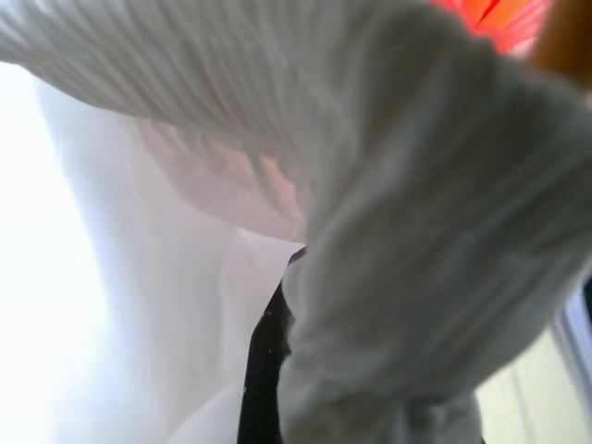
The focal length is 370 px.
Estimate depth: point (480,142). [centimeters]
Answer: Looks like 6.5 centimeters.
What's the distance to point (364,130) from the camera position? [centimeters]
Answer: Roughly 7.8 centimeters from the viewpoint.
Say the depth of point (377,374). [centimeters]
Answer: 6.7 centimeters from the camera.
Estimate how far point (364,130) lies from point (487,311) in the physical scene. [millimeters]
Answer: The distance is about 44 millimeters.
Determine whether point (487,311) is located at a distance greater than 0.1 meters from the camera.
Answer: no
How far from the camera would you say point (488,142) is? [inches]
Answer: Estimated at 2.6 inches.
